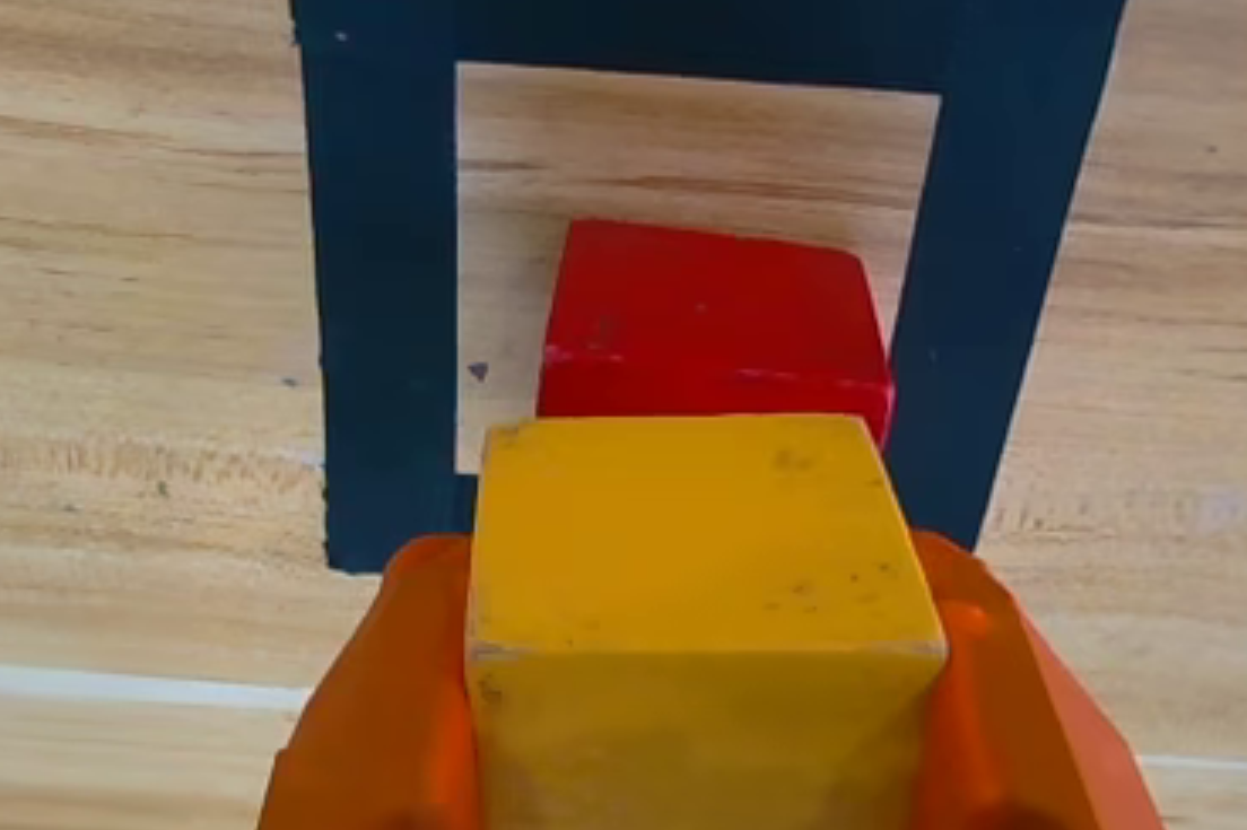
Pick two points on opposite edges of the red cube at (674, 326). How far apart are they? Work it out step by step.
Actual span ≈ 3.9 cm
Edge pixels: (552, 315), (882, 345)
Span in pixels = √((882 - 552)² + (345 - 315)²) = 331 px
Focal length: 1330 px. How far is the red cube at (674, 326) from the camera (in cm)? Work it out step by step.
Distance from the camera = focal length × actual span / span in pixels = 1330 × 3.9 / 331 = 15.7 cm
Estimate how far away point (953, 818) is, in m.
0.11
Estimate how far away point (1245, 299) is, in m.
0.18
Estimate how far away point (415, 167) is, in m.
0.18
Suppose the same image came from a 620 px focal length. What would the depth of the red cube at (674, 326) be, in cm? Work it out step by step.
Distance from the camera = focal length × actual span / span in pixels = 620 × 3.9 / 331 = 7.3 cm
